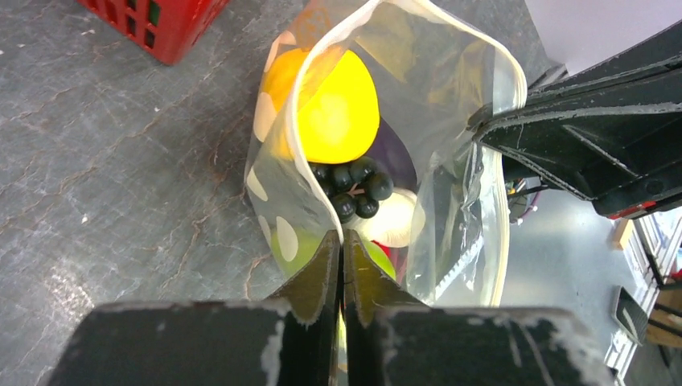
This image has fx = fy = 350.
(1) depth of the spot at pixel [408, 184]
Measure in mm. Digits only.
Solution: 237
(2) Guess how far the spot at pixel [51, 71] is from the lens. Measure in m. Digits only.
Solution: 0.264
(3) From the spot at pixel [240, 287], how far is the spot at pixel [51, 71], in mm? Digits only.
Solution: 229
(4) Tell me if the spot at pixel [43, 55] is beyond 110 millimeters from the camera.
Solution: yes
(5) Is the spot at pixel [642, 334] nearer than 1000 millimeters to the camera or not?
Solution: yes
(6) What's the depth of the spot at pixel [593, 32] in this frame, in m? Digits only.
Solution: 0.608
